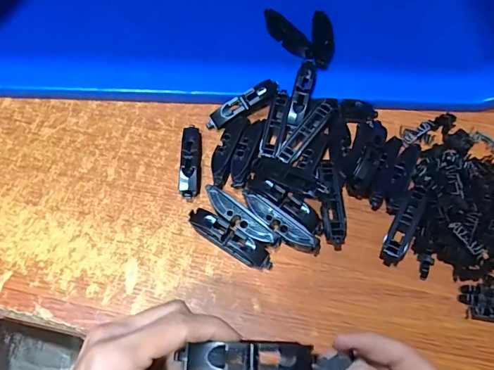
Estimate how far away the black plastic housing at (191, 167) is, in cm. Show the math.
Opposite edges: (192, 125), (188, 199)
True size ≈ 7.1 cm
Size in the image = √((192 - 188)² + (199 - 125)²) = 74 px
Focal length ≈ 400 px
Distance from the camera = focal length × true size / size in the image = 400 × 7.1 / 74 = 38.4 cm
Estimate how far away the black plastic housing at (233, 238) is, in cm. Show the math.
Opposite edges: (189, 213), (272, 266)
True size ≈ 8.5 cm
Size in the image = √((272 - 189)² + (266 - 213)²) = 98 px
Distance from the camera = focal length × true size / size in the image = 400 × 8.5 / 98 = 34.7 cm
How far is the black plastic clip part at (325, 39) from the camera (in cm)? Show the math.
Opposite edges: (320, 10), (325, 69)
True size ≈ 6.5 cm
Size in the image = √((325 - 320)² + (69 - 10)²) = 59 px
Distance from the camera = focal length × true size / size in the image = 400 × 6.5 / 59 = 44.1 cm
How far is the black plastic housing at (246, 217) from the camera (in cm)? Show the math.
Opposite edges: (205, 188), (278, 245)
True size ≈ 8.2 cm
Size in the image = √((278 - 205)² + (245 - 188)²) = 93 px
Distance from the camera = focal length × true size / size in the image = 400 × 8.2 / 93 = 35.3 cm
